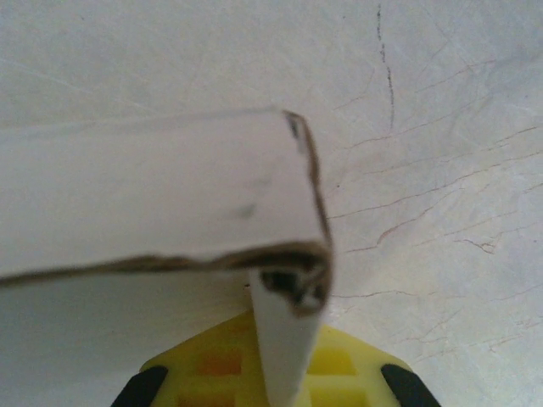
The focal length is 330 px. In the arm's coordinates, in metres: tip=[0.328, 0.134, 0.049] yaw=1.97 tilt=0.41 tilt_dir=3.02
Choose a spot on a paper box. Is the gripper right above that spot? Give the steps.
Paper box: at (204, 194)
Spot straight below the gripper: (254, 290)
Offset right in the picture ≈ -0.017 m
Offset up in the picture ≈ 0.037 m
Picture right, in the arm's axes = (cos(yaw), sin(yaw)) = (cos(1.97), sin(1.97)) = (-0.389, 0.921)
Picture up, in the arm's axes = (-sin(yaw), cos(yaw)) = (-0.921, -0.389)
Move = offset right × picture right + offset up × picture up = -0.017 × (-0.389, 0.921) + 0.037 × (-0.921, -0.389) = (-0.027, -0.030) m
Target = tip + move = (0.328, 0.134) + (-0.027, -0.030) = (0.301, 0.104) m
Length of the move = √((-0.027)² + (-0.030)²) = 0.040 m
Lined up (within 0.02 m)? 0.040 ≥ 0.02, so no
